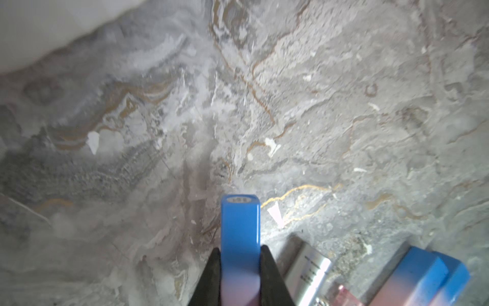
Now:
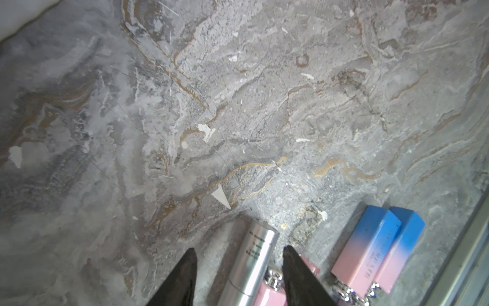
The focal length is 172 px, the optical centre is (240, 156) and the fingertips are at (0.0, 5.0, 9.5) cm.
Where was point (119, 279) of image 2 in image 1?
[170, 281]
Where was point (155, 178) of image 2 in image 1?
[218, 186]
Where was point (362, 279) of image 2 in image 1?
out of view
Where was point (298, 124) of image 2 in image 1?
[358, 153]
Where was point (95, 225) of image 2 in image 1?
[156, 223]
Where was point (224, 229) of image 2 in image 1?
[274, 247]
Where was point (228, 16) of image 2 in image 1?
[309, 34]
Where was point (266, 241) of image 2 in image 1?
[321, 268]
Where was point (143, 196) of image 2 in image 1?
[204, 201]
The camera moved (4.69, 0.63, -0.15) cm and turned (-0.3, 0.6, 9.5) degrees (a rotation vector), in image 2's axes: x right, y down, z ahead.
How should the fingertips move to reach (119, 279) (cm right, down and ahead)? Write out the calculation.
Match in image 1: (170, 281)
Lens distortion: small
Without the rotation = (170, 281) rotated by (0.3, -0.6, -9.5) degrees = (190, 290)
Shift in x = 190 − 119 = 71 px
Pixels from centre = 190 − 240 = -50 px
Depth = (focal length × move right − pixels from centre × move ahead) ÷ shift = (172 × 4.69 − (-50) × (-0.15)) ÷ 71 = (806.68 − 7.5) ÷ 71 = 799.18 ÷ 71 = 11.3 cm
Right of the camera ≈ -7.9 cm
Down from the camera ≈ 7.6 cm
Offset = (right, down, depth) − fingertips = (-7.9, 7.6, 11.3) − (0.0, 5.0, 9.5) = (-7.9, 2.6, 1.8) cm
Between the fingers? no
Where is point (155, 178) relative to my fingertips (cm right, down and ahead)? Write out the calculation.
Match in image 1: (218, 186)
Lens distortion: small
Without the rotation = (218, 186) rotated by (0.3, -0.6, -9.5) degrees = (221, 188)
Shift in x = 221 − 155 = 66 px
Pixels from centre = 221 − 240 = -19 px
Depth = (focal length × move right − pixels from centre × move ahead) ÷ shift = (172 × 4.69 − (-19) × (-0.15)) ÷ 66 = (806.68 − 2.85) ÷ 66 = 803.83 ÷ 66 = 12.2 cm
Right of the camera = (x − centre x) × depth ÷ focal length = (155 − 240) × 12.2 ÷ 172 = -6.0 cm
Down from the camera = (y − centre y) × depth ÷ focal length = (178 − 156) × 12.2 ÷ 172 = 1.6 cm
Offset = (right, down, depth) − fingertips = (-6.0, 1.6, 12.2) − (0.0, 5.0, 9.5) = (-6.0, -3.4, 2.7) cm
Between the fingers? no
